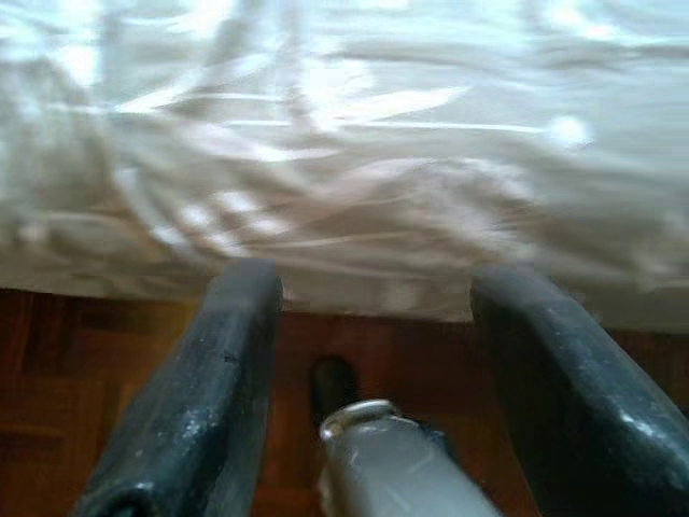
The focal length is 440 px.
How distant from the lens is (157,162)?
0.247 meters

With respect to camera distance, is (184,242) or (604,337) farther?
(184,242)

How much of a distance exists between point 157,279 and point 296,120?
5.89 inches

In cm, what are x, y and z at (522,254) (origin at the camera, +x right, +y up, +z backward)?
(11.0, 0.1, -26.5)

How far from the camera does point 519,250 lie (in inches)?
10.36

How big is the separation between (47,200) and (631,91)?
1.136ft

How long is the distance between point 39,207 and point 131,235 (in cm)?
5.5

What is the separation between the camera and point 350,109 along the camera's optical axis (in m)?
0.244

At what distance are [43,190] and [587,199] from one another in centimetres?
31.6

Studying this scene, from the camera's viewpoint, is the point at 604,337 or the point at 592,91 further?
the point at 592,91

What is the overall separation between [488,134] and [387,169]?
6.1 cm

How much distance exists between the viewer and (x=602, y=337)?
0.068 metres

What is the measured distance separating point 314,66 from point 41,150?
0.162 m

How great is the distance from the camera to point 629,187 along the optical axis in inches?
9.69

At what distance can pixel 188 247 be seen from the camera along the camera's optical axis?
10.50 inches

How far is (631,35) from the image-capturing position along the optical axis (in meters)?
0.250

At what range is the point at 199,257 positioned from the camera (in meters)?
0.272

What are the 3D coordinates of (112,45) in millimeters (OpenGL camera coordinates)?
(-131, 119, -243)

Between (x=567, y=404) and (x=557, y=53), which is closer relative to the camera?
(x=567, y=404)

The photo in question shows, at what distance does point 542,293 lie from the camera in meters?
0.080

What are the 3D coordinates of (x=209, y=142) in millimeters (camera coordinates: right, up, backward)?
(-77, 65, -246)
